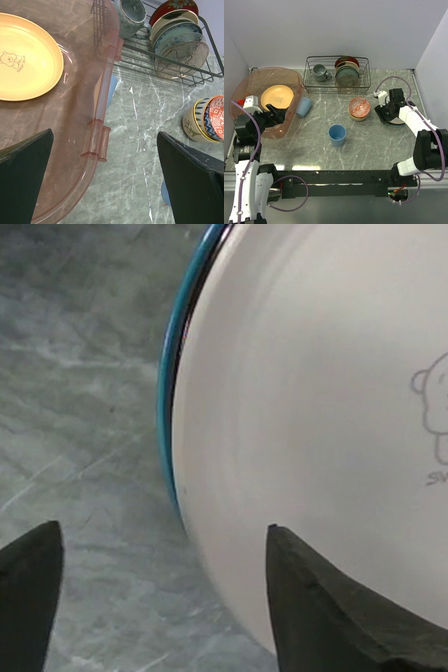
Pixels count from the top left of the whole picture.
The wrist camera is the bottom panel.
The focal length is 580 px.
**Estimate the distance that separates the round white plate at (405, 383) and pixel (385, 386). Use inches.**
approximately 0.3 inches

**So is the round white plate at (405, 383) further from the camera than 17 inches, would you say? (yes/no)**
no

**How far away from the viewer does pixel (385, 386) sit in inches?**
approximately 7.2 inches

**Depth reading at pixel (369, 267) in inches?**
approximately 6.7 inches

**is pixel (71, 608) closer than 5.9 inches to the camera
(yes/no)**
no

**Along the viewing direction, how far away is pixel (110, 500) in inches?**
approximately 8.2 inches

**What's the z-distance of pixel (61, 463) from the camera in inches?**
approximately 7.9 inches

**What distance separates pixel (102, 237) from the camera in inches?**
approximately 7.0 inches

